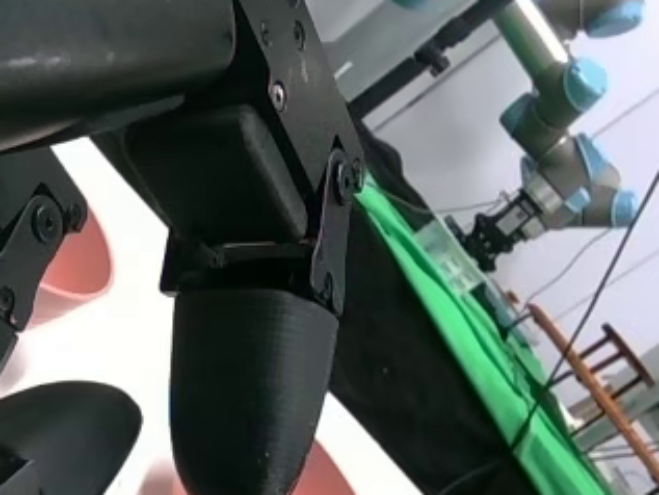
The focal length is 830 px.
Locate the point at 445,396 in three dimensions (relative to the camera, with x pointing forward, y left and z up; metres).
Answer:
(1.066, -0.147, -0.191)

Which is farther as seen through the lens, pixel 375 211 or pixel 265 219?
pixel 375 211

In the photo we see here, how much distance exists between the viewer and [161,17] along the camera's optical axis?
0.282 ft

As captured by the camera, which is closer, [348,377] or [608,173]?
[348,377]

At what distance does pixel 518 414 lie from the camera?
1.089 metres

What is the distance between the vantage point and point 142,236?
592 millimetres

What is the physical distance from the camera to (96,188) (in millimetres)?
574

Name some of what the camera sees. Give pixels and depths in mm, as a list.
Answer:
- green table [510, 392]: 1102 mm

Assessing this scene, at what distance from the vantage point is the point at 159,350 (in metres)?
0.484

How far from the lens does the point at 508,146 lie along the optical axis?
2171mm

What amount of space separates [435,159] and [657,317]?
80.3 cm

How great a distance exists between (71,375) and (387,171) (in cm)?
110.2

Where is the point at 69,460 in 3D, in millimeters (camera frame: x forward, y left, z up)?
(112, 37, -30)

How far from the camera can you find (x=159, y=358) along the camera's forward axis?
475mm

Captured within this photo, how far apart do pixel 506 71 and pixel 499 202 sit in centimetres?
71.6

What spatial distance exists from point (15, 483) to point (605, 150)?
91.17 inches

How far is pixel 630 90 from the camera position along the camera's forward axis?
2.225 meters

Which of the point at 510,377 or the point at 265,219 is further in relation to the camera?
the point at 510,377
